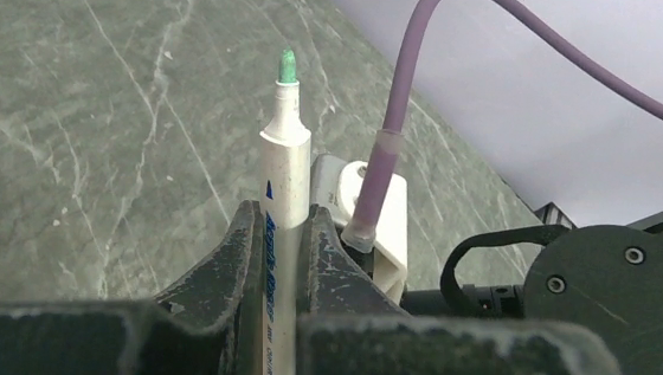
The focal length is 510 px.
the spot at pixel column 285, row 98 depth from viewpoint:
4.5 inches
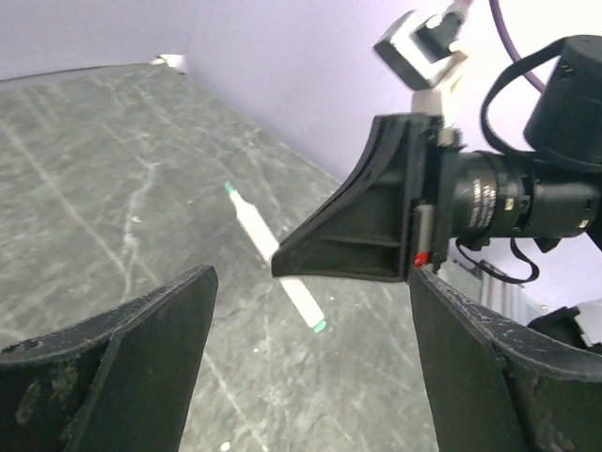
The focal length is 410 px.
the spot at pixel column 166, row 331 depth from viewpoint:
4.2 inches
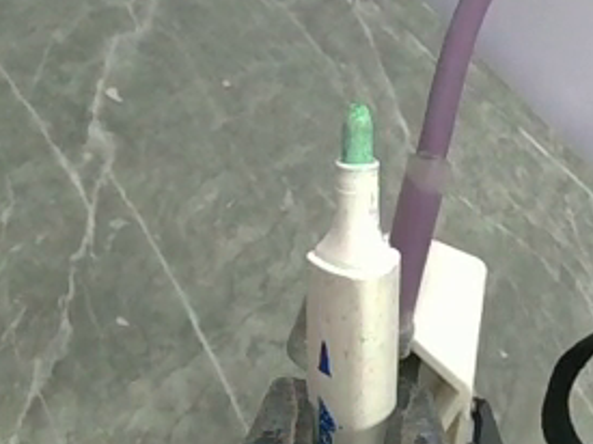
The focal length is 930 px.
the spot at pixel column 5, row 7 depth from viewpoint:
19.6 inches
